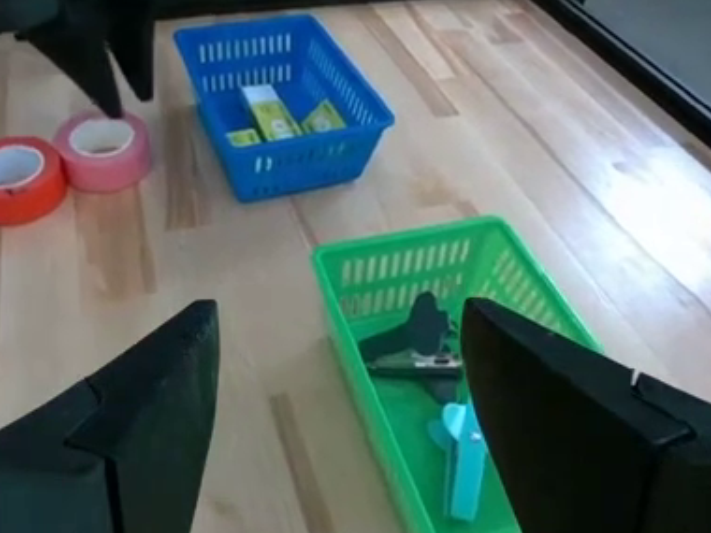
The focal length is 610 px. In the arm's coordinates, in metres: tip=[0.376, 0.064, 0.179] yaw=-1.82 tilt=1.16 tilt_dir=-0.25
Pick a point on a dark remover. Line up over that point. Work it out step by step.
Dark remover: at (423, 339)
Going straight down, the gripper lands: below the picture
Gap right in the picture ≈ 0.050 m
Gap up in the picture ≈ 0.110 m
Picture right, in the arm's axes = (cos(yaw), sin(yaw)) = (cos(-1.82), sin(-1.82)) = (-0.247, -0.969)
Picture up, in the arm's axes = (-sin(yaw), cos(yaw)) = (0.969, -0.247)
Move = gap right × picture right + gap up × picture up = 0.050 × (-0.247, -0.969) + 0.110 × (0.969, -0.247) = (0.094, -0.076) m
New position = tip + move = (0.376, 0.064) + (0.094, -0.076) = (0.470, -0.012) m
Distance to move = √(0.094² + (-0.076)²) = 0.121 m
Lined up already (within 0.02 m)? 0.121 ≥ 0.02, so no
